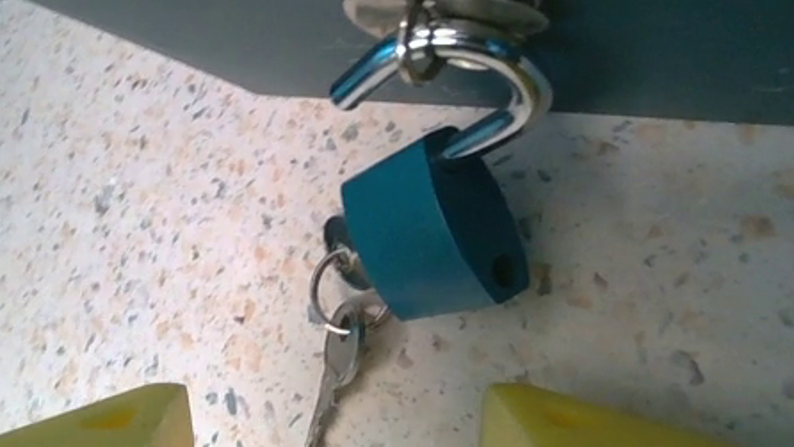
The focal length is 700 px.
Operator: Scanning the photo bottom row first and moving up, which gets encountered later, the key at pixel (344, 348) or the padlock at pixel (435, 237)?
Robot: the padlock
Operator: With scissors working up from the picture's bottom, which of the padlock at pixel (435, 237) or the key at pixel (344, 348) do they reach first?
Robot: the key
